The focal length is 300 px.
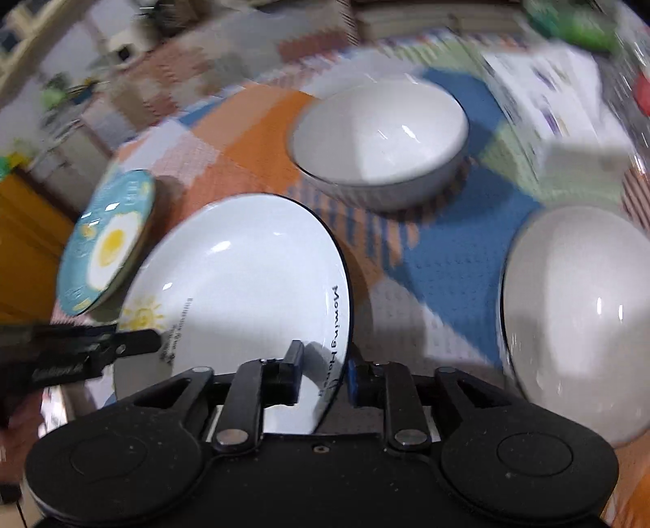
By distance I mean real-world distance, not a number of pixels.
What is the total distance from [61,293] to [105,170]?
60.14 inches

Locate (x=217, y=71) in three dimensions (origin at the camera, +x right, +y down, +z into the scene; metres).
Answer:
(-0.397, -0.815, 0.921)

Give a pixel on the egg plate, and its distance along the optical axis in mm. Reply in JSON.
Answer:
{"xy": [106, 244], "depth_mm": 316}

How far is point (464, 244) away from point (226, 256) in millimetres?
167

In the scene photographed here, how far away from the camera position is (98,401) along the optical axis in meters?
0.229

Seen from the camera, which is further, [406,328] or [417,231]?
[417,231]

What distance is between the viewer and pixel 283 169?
0.868 feet

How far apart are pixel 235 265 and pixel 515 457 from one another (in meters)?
0.198

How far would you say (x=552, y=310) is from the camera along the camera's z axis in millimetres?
137

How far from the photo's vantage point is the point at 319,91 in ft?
1.010

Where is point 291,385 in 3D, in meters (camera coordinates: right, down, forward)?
(-0.009, 0.034, 0.095)

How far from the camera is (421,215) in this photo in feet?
0.659

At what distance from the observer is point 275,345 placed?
17.3 cm

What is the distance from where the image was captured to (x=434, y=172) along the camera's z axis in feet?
0.525

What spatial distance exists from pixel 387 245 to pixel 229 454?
171mm

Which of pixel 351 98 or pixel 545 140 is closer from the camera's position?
pixel 545 140

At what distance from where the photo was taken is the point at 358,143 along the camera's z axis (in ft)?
0.735

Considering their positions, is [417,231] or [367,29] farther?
[367,29]
